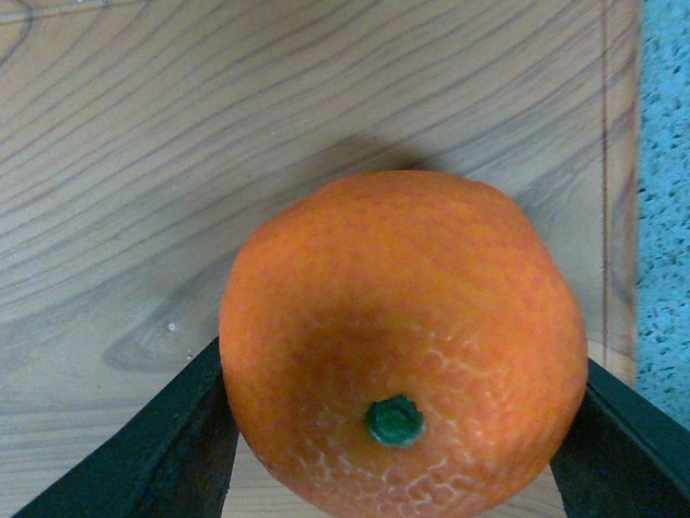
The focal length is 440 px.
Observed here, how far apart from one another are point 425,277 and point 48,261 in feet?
0.424

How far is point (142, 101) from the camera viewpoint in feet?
0.408

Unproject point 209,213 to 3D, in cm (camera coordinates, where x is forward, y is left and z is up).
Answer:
(13.1, 4.1, 1.4)

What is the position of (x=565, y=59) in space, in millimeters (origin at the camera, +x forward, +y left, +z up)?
(117, -59, 54)

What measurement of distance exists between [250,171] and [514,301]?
0.089m

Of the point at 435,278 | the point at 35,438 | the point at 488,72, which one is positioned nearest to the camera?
the point at 435,278

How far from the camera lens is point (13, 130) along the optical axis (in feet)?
0.418

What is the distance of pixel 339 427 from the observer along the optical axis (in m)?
0.064

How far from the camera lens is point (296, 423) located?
0.215 ft

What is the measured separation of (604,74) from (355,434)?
11.6 cm

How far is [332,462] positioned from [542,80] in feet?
0.363

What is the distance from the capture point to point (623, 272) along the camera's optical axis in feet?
0.436

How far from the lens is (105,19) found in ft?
0.392

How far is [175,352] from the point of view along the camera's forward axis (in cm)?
14.3

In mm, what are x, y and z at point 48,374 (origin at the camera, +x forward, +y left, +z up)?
(147, 101, -39)

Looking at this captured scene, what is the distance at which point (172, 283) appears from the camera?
0.137 m

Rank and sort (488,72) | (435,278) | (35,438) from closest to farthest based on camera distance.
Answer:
(435,278)
(488,72)
(35,438)

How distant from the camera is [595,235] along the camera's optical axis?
0.129 meters

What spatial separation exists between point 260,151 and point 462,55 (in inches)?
2.41

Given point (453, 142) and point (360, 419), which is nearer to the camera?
point (360, 419)

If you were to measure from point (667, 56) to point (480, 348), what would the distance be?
0.125 metres

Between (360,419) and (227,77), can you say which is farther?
(227,77)

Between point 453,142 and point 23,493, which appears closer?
point 453,142
